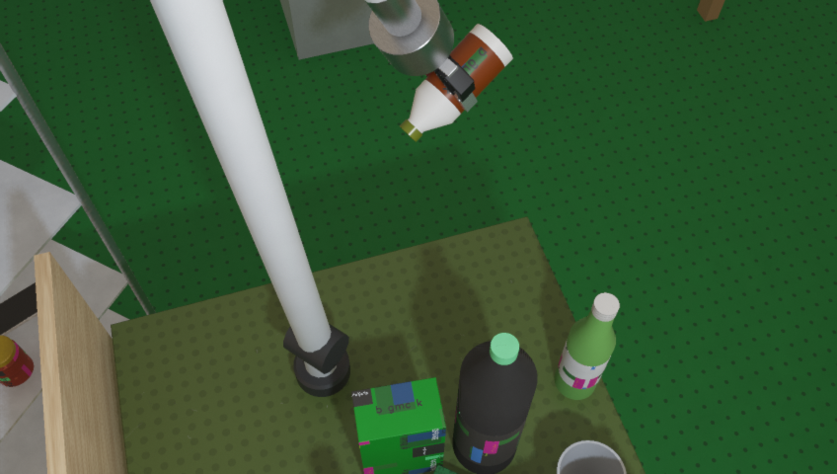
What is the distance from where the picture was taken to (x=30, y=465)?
179.6cm

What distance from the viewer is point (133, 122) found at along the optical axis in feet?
7.675

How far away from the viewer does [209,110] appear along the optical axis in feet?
2.062

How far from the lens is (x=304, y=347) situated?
105.2 centimetres

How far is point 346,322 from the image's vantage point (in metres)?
1.221

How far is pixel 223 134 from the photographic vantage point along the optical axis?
654 millimetres

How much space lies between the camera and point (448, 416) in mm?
1142

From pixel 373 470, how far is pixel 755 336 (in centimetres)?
127.6

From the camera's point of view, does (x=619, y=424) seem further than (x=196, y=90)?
Yes

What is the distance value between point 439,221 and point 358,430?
4.044ft

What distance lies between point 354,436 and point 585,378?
1.066 ft

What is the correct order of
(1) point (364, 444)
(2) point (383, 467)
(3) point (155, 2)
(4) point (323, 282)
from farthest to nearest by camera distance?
1. (4) point (323, 282)
2. (2) point (383, 467)
3. (1) point (364, 444)
4. (3) point (155, 2)

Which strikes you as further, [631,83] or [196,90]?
[631,83]

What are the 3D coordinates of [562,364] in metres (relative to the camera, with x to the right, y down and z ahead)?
(0.196, 0.174, 1.112)

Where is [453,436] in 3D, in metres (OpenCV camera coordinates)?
(0.047, 0.267, 1.091)

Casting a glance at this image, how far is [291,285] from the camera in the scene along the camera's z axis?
0.895m

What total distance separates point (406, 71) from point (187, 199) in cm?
141.0
